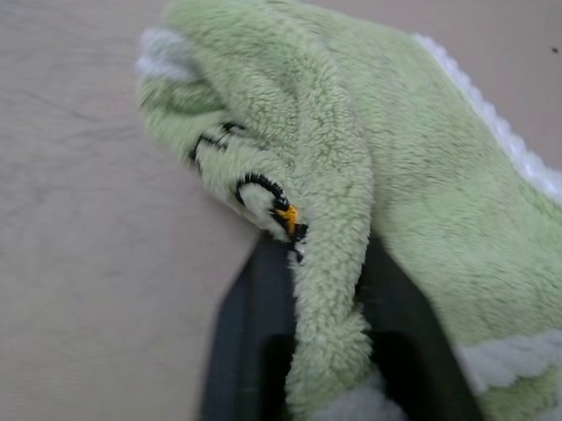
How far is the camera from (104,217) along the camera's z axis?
0.130m

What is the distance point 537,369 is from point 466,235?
1.36 inches

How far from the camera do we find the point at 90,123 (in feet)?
0.499

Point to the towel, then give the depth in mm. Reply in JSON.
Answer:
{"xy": [421, 176], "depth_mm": 98}

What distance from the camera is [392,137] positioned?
0.098m

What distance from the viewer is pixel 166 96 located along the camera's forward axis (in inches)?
3.59

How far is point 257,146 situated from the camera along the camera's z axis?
0.084m

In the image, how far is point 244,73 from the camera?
0.082 m

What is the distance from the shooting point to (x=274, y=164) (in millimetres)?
78

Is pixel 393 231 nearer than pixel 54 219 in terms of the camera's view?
Yes

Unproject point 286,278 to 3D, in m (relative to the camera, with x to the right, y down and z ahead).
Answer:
(0.002, 0.012, 0.060)

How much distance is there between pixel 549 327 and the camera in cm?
8.0

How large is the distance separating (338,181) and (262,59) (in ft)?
0.117

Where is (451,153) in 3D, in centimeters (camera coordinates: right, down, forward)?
(5.3, -1.7, 10.5)

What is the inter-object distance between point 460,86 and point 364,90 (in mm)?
53

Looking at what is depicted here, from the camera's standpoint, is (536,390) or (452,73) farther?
(452,73)

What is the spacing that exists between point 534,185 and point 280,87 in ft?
0.301

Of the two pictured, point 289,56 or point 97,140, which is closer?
point 289,56
